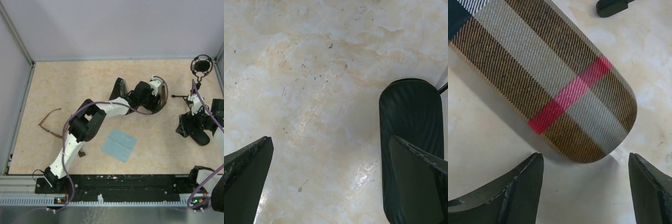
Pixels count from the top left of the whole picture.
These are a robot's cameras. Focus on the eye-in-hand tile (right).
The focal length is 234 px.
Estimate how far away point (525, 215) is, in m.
0.11
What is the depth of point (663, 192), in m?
0.09
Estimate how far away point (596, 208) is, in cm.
16.0
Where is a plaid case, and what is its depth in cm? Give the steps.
Position in the image: (531, 71)
Edges: (494, 88), (571, 21)
Apparent size = √((571 - 494)² + (88 - 21)²) = 102 px
True size ≈ 5.6 cm
Distance = focal length · true size / apparent size = 234 · 5.6 / 102 = 12.8 cm
